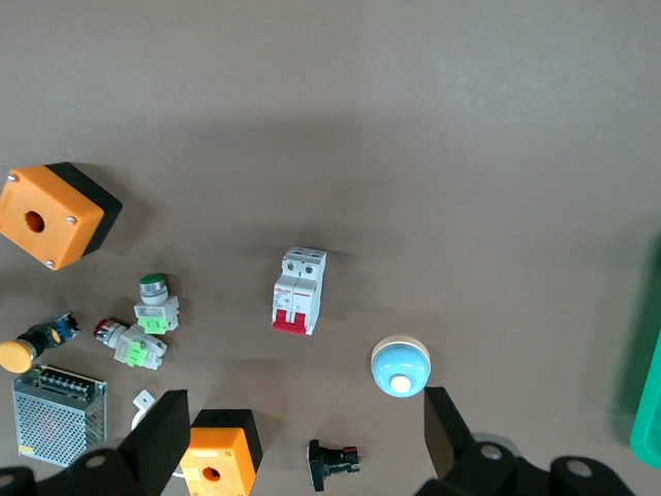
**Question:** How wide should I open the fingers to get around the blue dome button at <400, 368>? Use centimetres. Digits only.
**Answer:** 6.2

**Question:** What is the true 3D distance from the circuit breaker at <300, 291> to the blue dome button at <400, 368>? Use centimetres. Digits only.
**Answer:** 13.6

